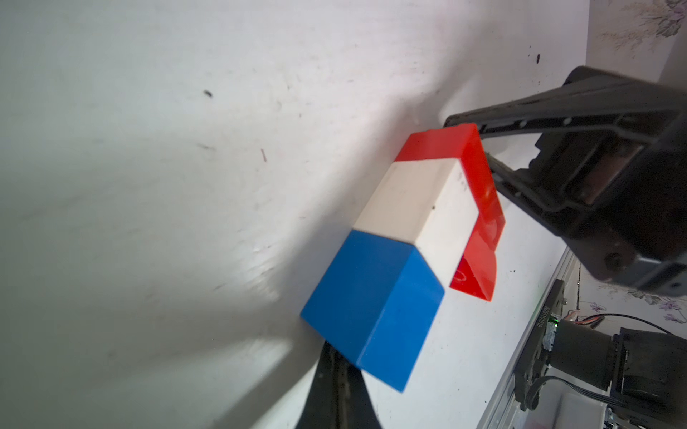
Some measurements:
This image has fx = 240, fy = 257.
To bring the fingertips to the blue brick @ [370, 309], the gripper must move 0.010 m right, 0.026 m up and 0.006 m back.
